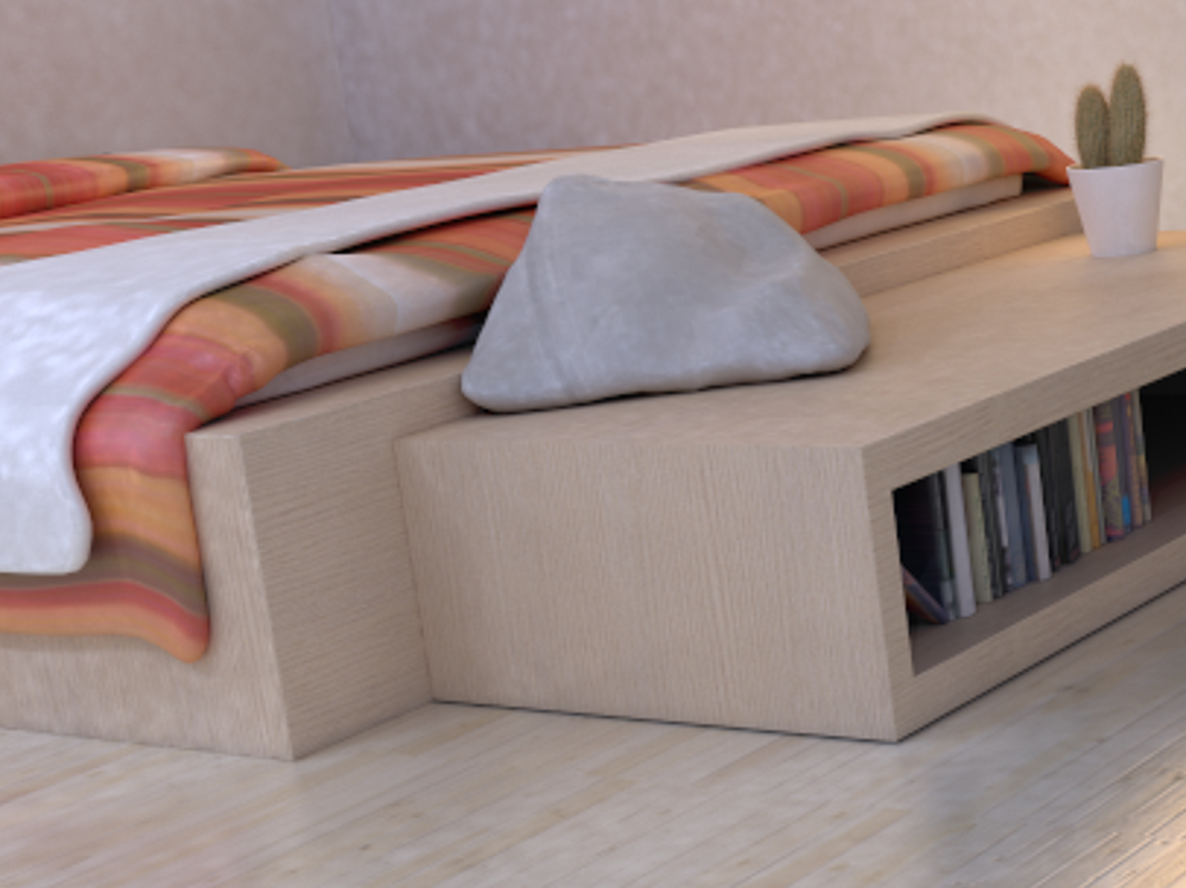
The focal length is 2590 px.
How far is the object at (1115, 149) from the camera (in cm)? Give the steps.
Opposite edges: (1095, 85), (1132, 256)
Actual span ≈ 25.6 cm
Span in pixels = √((1132 − 1095)² + (256 − 85)²) = 175 px
Distance from the camera = focal length × actual span ÷ span in pixels = 2590 × 25.6 ÷ 175 = 378.9 cm
